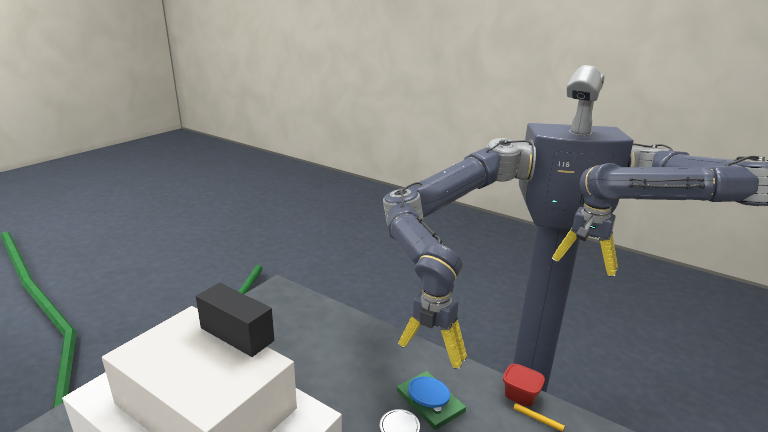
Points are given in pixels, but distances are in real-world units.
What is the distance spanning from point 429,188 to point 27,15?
5126mm

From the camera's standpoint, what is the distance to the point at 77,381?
2.426 meters

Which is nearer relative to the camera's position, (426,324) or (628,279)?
(426,324)

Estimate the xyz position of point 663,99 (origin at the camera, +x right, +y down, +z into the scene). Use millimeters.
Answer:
(1858, -775, 3334)

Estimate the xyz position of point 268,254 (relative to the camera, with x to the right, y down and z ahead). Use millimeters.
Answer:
(-823, 274, 3573)

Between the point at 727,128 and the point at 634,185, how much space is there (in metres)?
2.621

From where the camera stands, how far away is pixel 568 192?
5.256 ft

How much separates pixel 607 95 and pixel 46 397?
12.317 ft

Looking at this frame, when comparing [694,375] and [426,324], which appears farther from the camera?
[694,375]

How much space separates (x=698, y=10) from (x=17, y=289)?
4.529m

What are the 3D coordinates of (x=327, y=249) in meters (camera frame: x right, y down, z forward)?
(-0.412, 0.245, 3.661)

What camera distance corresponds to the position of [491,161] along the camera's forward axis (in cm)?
154.8

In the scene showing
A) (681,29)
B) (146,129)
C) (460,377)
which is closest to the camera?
(460,377)

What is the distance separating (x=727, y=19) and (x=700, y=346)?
193.8 cm

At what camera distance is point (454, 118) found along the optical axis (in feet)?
13.923

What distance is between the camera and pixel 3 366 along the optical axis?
8.214 feet

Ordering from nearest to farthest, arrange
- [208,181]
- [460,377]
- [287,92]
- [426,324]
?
[426,324]
[460,377]
[208,181]
[287,92]

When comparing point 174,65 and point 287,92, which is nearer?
point 287,92

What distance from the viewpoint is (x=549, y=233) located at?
172.3 cm

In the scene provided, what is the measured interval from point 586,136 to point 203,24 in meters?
5.158

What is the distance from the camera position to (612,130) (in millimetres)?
1636

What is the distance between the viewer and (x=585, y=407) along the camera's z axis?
2.360 m

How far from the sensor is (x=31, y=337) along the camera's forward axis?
2.705 metres
